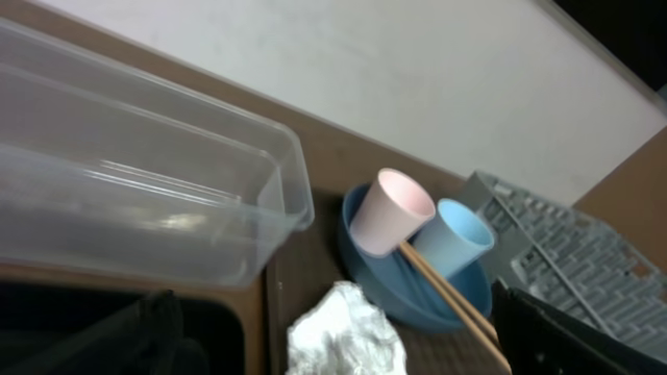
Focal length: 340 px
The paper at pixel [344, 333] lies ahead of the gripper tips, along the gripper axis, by 4.9 inches.
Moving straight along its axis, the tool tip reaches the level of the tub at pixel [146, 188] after 4.0 inches.
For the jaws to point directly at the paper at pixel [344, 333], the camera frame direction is down.
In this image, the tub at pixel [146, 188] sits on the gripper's left.
